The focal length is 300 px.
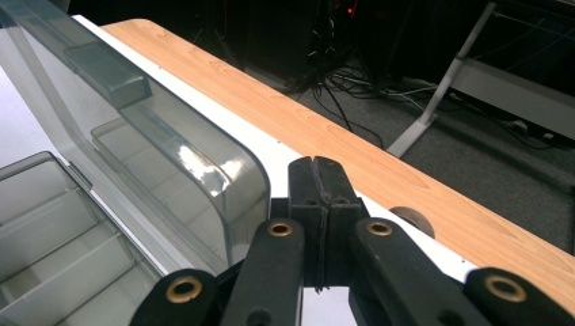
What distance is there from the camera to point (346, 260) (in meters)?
0.078

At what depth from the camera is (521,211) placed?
3.977 feet

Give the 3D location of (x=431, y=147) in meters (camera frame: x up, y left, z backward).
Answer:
(0.075, -0.703, -1.425)

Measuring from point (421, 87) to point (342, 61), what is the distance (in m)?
0.493

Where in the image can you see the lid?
[168,156]

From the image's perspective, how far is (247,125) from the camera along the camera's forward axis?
0.324 meters

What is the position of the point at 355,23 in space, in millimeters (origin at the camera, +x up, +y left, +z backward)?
(808, -401, -1708)

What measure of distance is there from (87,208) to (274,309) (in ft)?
0.683

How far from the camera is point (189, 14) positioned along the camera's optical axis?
4.217ft

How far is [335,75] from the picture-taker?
1.767 meters

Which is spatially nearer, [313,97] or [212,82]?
[212,82]

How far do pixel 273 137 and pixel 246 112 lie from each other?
8.0 cm

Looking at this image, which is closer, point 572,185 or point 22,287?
point 22,287

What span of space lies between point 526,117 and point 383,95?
0.664m

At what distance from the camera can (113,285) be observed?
19.2 cm

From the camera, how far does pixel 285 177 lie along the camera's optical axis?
279mm

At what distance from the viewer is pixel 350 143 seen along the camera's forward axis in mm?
359

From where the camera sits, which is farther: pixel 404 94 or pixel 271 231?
pixel 404 94
